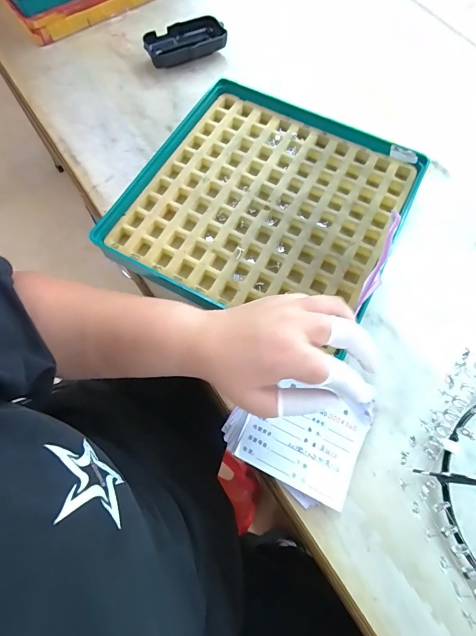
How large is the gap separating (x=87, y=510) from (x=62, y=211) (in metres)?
1.392

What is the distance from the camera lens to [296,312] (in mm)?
237

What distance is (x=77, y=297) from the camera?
11.49 inches

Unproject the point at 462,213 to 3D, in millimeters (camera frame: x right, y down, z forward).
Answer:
(259, -120, 402)

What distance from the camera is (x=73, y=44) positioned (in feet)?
1.611

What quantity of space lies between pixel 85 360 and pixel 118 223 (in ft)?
0.504

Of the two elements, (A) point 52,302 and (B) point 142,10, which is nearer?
(A) point 52,302

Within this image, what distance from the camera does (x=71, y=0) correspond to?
46.8 cm

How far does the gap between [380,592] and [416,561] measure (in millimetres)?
39

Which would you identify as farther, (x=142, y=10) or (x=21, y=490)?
(x=142, y=10)

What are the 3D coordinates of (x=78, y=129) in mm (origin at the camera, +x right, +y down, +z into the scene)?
(-201, -237, 437)

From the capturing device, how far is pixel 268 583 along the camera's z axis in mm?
744

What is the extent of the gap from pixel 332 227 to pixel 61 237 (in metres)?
1.308

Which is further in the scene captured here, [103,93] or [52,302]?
[103,93]

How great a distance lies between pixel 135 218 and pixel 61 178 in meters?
1.225

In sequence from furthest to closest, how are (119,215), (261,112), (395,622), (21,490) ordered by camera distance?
(261,112) > (119,215) > (395,622) > (21,490)

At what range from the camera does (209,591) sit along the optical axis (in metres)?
0.311

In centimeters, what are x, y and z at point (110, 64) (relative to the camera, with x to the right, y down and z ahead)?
(-17.1, -34.0, 46.7)

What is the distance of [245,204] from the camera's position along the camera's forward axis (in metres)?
0.378

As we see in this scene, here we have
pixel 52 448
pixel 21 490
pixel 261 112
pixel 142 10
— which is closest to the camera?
pixel 21 490

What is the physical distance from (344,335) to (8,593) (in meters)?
0.225

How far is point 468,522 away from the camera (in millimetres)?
289

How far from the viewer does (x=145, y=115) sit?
45.0 cm
